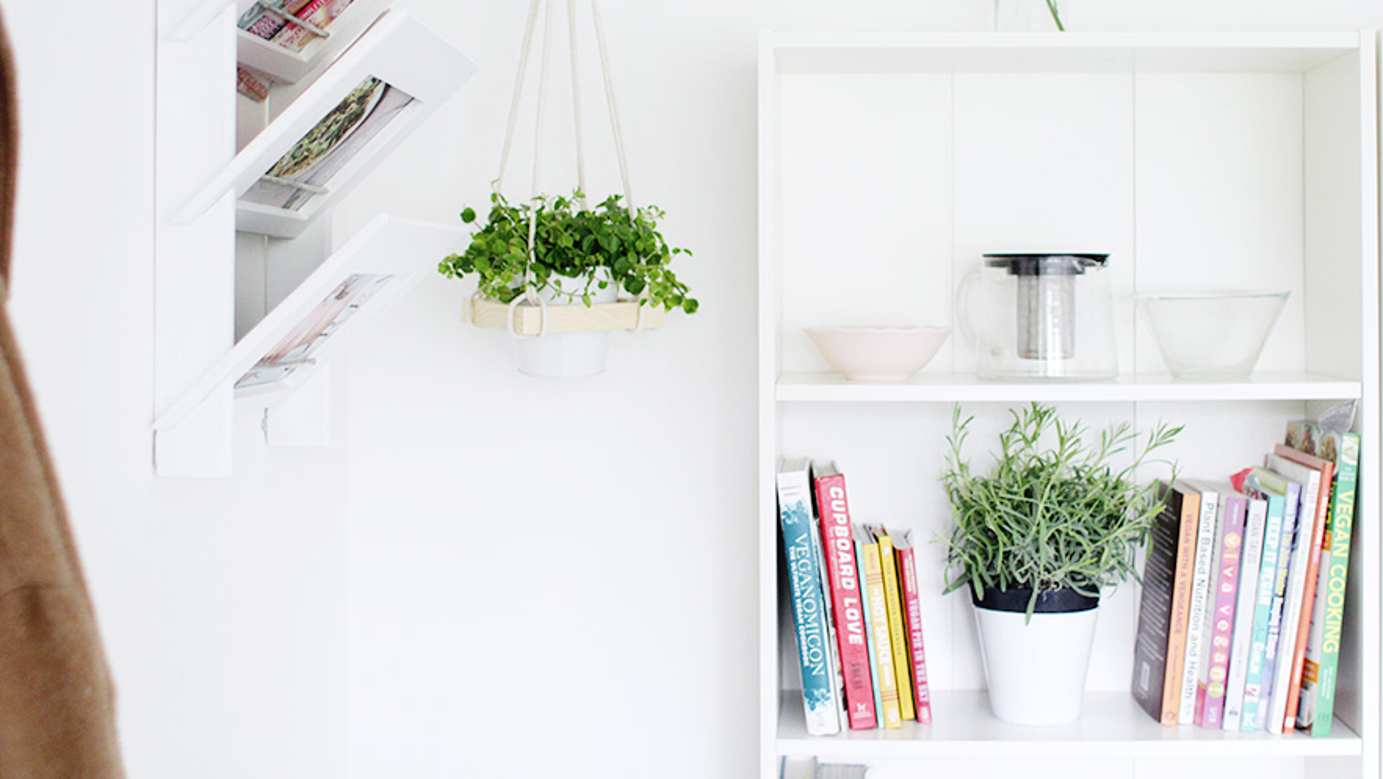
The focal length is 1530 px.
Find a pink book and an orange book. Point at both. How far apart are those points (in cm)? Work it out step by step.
Pink book: pixel (846, 596), depth ≈ 138.9 cm
Orange book: pixel (1308, 574), depth ≈ 138.8 cm
Offset across the image ≈ 41.9 cm
Depth offset = 138.9 − 138.8 = 0.1 cm
Total distance = √(offset across the image² + depth offset²) = √(41.9² + 0.1²) = 41.9 cm
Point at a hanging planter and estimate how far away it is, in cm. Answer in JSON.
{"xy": [566, 235], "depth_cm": 134.4}
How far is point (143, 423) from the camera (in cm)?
114.1
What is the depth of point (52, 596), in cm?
78.7
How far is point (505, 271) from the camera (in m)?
1.342
